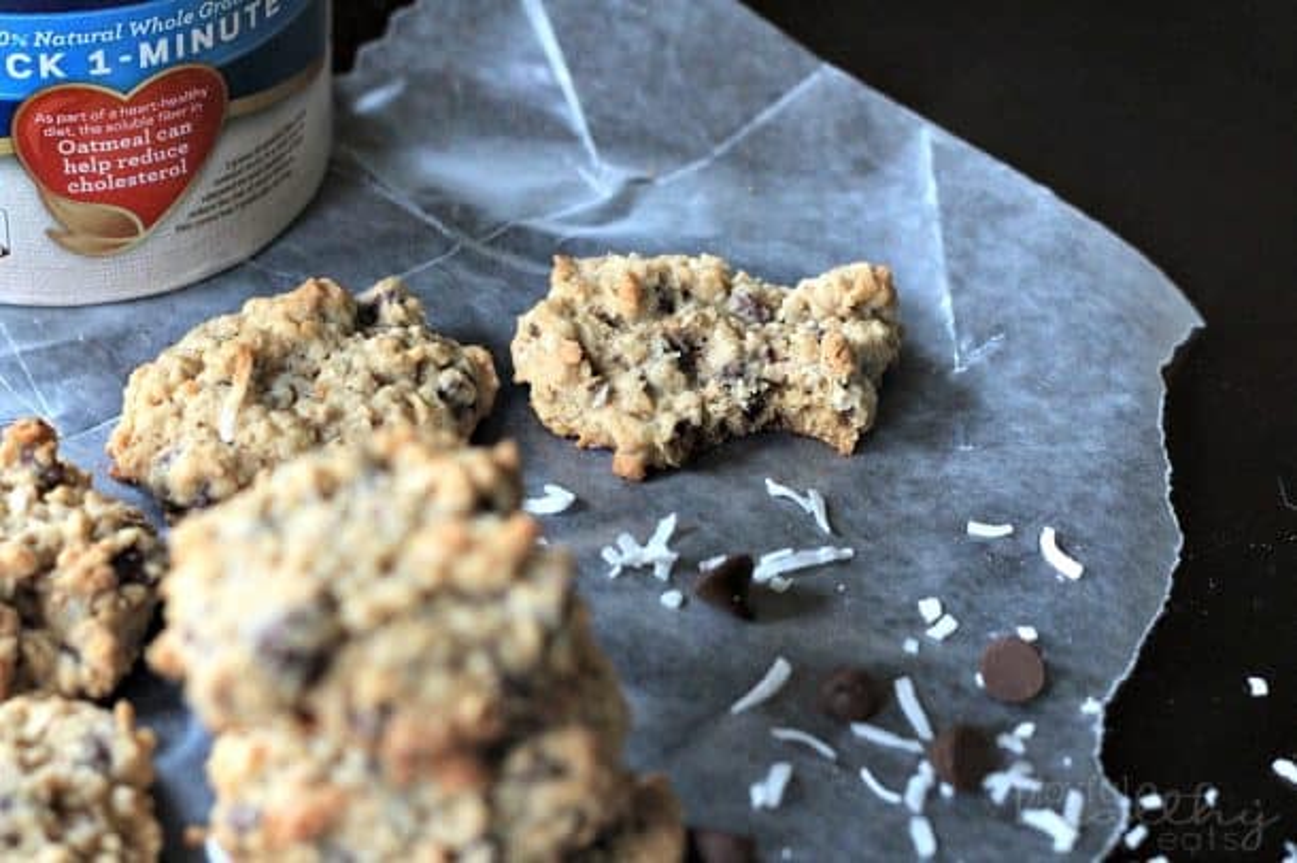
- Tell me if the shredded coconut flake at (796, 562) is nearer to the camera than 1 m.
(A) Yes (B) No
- (A)
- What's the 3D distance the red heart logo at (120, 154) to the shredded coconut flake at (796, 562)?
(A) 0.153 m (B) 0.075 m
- (A)
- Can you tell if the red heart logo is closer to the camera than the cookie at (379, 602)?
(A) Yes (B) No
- (B)
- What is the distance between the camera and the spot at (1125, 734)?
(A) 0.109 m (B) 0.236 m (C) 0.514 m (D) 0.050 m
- (C)
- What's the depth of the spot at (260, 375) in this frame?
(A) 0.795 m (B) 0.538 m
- (B)
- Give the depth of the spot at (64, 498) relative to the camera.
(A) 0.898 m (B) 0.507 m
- (B)
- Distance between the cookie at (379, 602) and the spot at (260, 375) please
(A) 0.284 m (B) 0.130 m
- (B)
